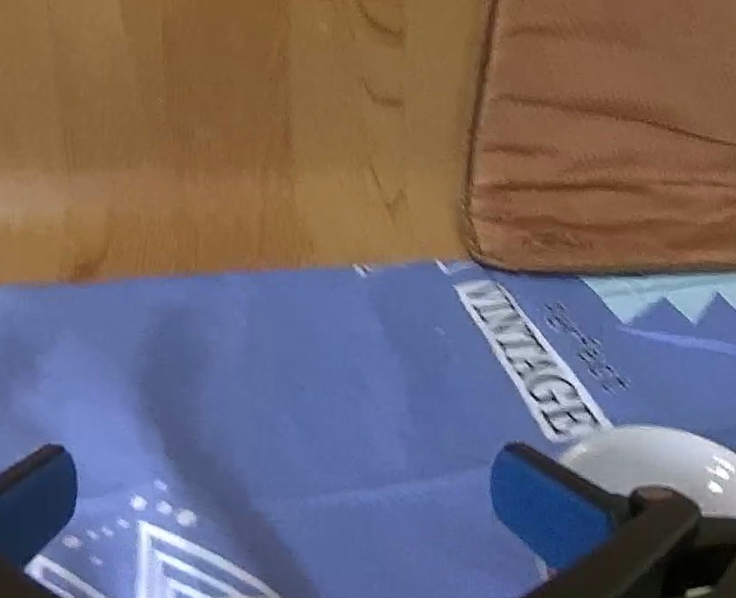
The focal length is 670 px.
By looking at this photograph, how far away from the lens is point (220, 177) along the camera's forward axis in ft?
1.62

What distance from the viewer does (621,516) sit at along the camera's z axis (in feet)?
0.33

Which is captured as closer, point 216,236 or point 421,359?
point 421,359

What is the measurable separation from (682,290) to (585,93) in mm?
173

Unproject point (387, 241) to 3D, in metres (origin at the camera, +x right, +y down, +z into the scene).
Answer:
(0.015, -0.045, 0.516)

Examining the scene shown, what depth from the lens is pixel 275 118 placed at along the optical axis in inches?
18.99

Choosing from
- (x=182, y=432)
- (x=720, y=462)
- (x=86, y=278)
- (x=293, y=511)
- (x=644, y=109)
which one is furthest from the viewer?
(x=644, y=109)

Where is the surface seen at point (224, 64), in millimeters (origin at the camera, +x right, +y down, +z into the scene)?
(-101, -171, 456)

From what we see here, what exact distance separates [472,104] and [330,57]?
0.12m

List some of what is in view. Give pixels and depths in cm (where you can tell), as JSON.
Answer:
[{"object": "bowls", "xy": [678, 470]}, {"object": "brown cushion", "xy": [642, 86], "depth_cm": 49.7}]

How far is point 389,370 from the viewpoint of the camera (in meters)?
0.35

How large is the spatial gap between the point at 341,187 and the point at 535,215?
0.16 metres

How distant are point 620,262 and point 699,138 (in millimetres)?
168

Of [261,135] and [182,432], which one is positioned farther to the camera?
[261,135]

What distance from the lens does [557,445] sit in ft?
0.98

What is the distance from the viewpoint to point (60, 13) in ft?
1.35

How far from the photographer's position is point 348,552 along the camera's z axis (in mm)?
243

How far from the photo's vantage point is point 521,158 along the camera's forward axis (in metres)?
0.51
